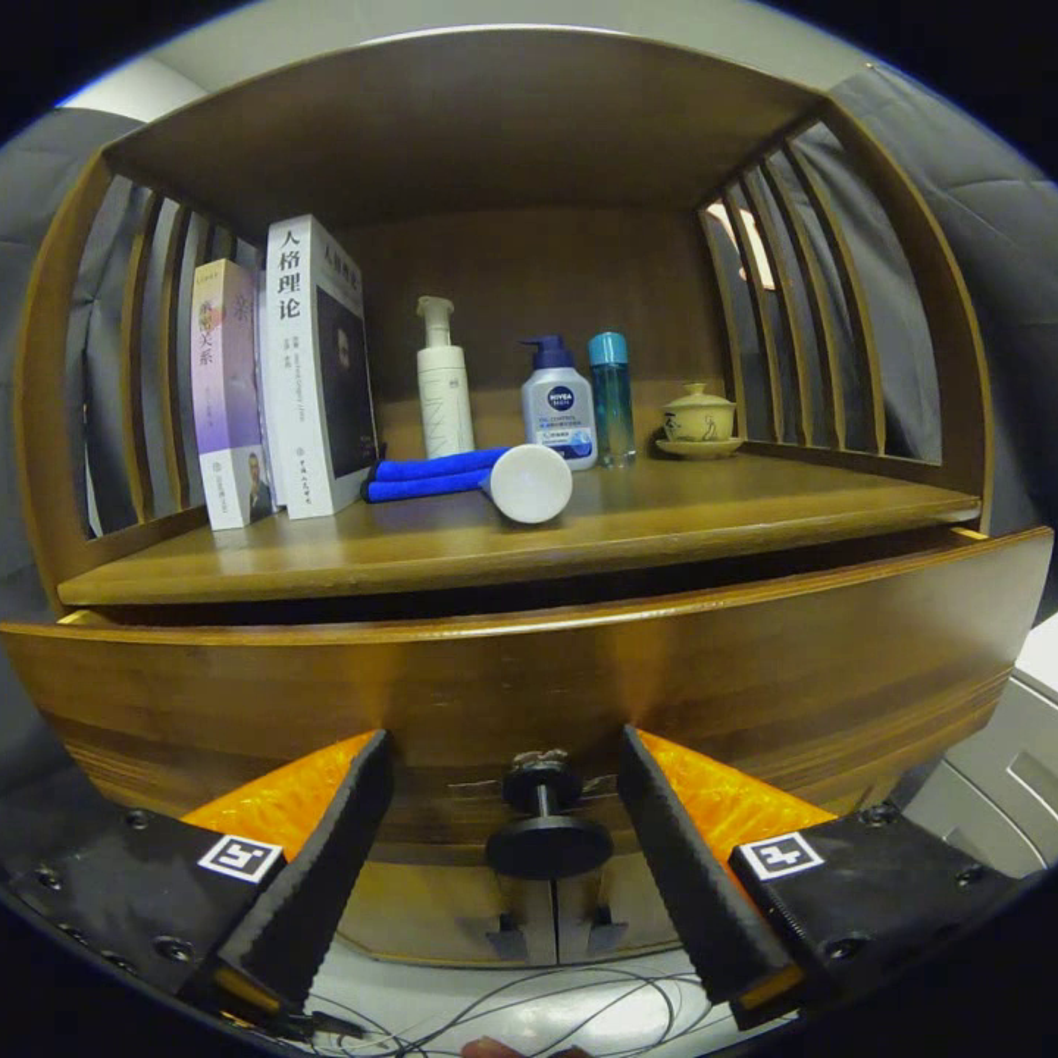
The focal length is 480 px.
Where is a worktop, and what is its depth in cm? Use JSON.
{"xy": [472, 537], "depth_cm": 21.9}
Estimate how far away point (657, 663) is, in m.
0.129
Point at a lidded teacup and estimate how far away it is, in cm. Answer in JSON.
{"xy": [698, 419], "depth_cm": 41.7}
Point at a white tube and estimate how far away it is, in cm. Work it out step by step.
Pixel: (531, 482)
Edge pixels: (493, 503), (568, 466)
Size in the image = sqrt((568 - 493)^2 + (503 - 466)^2) = 84 px
True size ≈ 3.9 cm
Depth = focal length * true size / size in the image = 480 * 3.9 / 84 = 22.3 cm
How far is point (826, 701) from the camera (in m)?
0.134
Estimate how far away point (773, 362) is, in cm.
39.2
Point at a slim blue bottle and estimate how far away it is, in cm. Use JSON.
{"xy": [610, 400], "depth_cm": 41.5}
